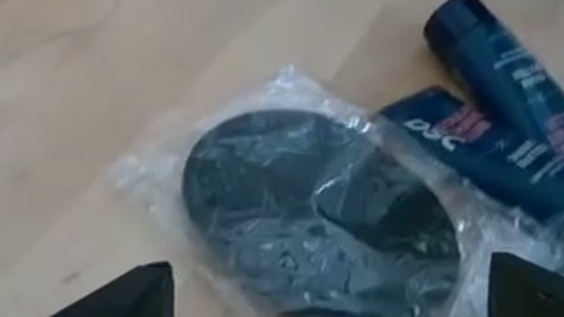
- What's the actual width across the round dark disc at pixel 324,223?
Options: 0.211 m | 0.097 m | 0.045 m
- 0.097 m
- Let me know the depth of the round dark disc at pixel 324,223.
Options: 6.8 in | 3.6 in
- 6.8 in
